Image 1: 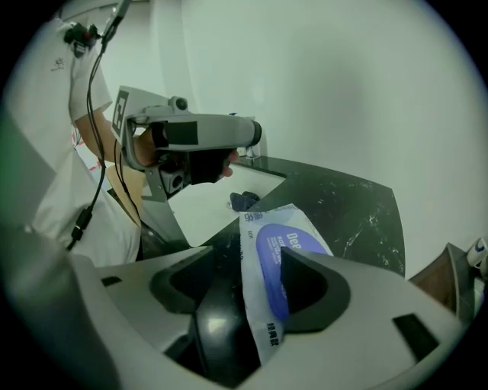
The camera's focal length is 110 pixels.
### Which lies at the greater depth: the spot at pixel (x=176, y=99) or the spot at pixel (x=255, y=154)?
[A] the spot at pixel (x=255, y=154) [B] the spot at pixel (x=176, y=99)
A

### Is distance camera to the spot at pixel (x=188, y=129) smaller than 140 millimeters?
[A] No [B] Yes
B

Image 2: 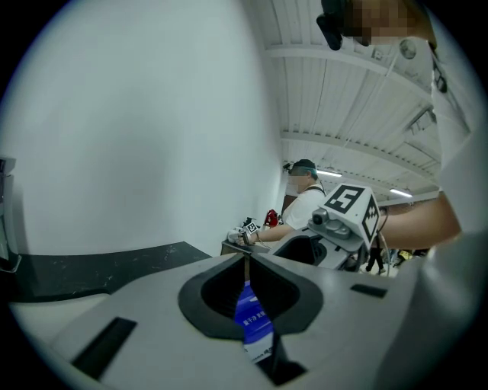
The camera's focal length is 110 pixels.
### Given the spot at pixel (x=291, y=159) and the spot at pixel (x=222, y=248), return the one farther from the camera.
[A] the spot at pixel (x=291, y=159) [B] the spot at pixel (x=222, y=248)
A

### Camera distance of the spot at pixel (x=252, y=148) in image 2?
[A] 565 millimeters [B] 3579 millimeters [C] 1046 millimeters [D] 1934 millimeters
C

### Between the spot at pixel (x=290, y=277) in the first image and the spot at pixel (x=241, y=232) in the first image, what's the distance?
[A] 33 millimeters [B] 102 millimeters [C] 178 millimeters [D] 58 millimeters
B

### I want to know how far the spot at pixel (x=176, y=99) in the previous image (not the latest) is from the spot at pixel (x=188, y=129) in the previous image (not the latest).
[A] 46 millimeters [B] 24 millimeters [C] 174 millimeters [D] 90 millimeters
D

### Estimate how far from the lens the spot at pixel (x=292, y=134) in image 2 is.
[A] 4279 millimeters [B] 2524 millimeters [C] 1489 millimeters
B

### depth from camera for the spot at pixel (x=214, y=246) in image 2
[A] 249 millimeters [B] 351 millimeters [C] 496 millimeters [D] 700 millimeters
D

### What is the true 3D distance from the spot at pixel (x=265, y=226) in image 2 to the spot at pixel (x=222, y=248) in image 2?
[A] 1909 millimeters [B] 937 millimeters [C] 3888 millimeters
A

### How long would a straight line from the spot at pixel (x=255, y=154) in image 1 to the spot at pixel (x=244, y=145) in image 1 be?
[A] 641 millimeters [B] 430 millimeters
B

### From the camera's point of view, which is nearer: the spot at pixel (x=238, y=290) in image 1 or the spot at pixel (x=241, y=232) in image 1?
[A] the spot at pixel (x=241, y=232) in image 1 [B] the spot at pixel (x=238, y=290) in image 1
B

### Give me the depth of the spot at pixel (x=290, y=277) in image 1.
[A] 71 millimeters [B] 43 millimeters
A

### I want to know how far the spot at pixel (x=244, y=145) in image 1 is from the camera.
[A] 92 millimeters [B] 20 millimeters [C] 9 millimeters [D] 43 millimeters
A

